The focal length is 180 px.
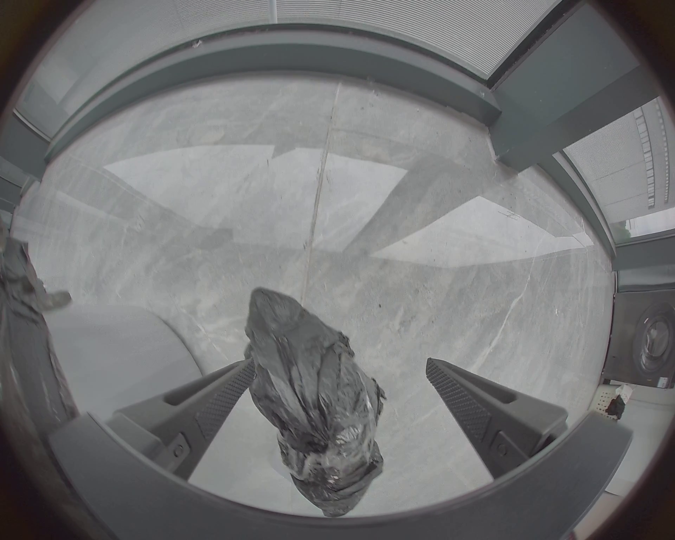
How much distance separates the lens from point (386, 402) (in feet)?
0.597
